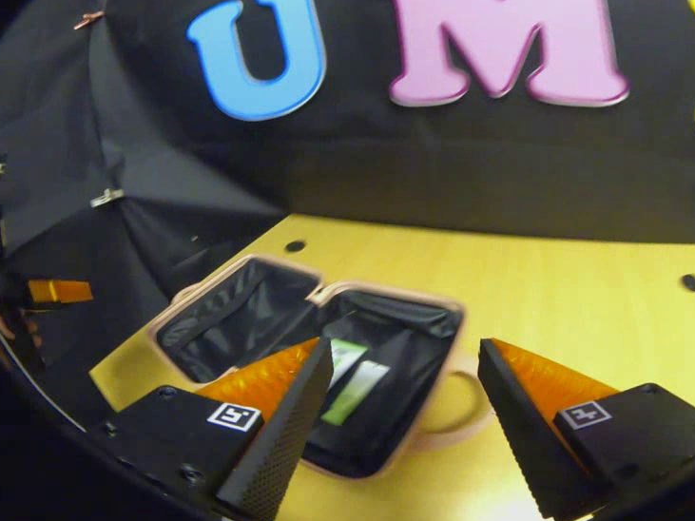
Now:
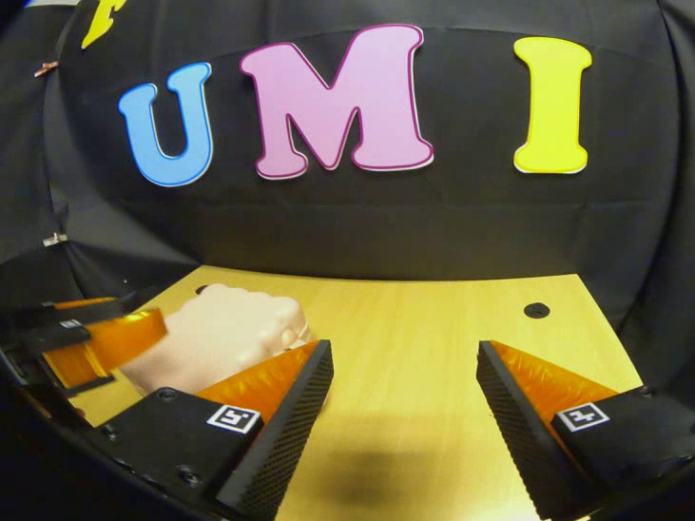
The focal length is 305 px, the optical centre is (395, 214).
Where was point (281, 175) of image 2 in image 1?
[427, 99]
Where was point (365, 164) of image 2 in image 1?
[545, 92]
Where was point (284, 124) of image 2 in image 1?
[437, 35]
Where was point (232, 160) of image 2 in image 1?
[350, 85]
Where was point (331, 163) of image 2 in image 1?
[501, 87]
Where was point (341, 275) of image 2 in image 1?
[479, 230]
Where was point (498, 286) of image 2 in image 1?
[651, 252]
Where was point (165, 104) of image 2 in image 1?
[255, 20]
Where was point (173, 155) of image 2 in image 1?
[266, 79]
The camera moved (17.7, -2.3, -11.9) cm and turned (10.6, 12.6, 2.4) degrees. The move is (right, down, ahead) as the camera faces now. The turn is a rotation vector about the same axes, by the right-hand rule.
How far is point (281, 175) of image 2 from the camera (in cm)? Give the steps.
In image 1: (427, 99)
Lens distortion: too large to triangulate
Depth ≈ 59.0 cm
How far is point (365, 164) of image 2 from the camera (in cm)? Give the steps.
In image 1: (545, 92)
Lens distortion: too large to triangulate
Depth ≈ 57.1 cm
